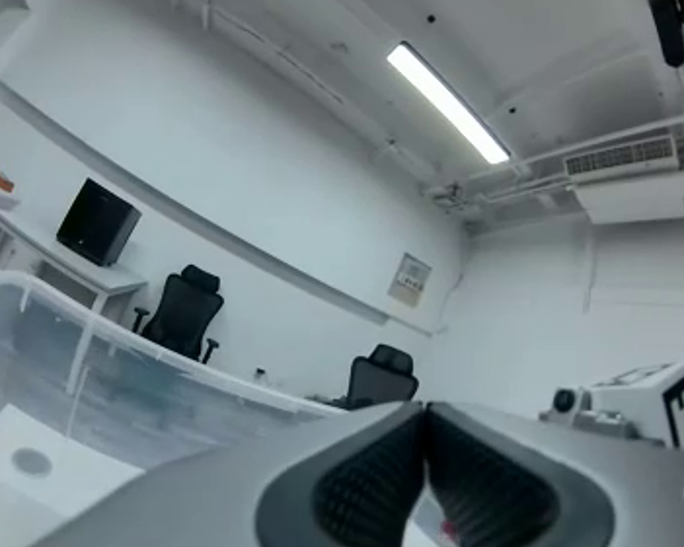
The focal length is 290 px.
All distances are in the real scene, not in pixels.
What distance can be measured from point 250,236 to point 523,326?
277.8 centimetres

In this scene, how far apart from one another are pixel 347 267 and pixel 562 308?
2.189m

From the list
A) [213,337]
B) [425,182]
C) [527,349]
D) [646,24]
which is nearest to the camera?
[646,24]

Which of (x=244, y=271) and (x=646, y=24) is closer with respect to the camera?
(x=646, y=24)

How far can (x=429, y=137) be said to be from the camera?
2.893 metres

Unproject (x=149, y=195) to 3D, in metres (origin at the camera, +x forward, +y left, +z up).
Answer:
(2.530, 1.774, 0.670)

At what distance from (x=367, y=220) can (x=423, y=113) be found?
1283mm

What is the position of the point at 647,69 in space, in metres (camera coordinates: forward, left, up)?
(1.050, -2.017, 1.449)

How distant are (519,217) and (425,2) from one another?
2.534m

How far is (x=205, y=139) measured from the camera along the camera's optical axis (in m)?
2.606

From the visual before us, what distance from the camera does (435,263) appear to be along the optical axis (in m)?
3.533

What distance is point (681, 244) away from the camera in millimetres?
1406

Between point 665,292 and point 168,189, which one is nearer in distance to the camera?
point 665,292

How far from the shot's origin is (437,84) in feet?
5.516

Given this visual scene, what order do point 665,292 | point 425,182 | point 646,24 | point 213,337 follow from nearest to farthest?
1. point 646,24
2. point 665,292
3. point 213,337
4. point 425,182

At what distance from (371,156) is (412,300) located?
69.08 inches

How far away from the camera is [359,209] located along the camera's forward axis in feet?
10.360

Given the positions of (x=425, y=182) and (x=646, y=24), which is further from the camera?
(x=425, y=182)

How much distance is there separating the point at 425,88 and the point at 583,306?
2.281 m

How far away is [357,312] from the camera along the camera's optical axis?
323.1 centimetres

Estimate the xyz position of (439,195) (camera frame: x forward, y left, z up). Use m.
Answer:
(3.316, -1.146, 0.945)

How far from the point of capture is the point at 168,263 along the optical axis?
8.543ft

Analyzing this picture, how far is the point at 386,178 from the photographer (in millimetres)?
3268
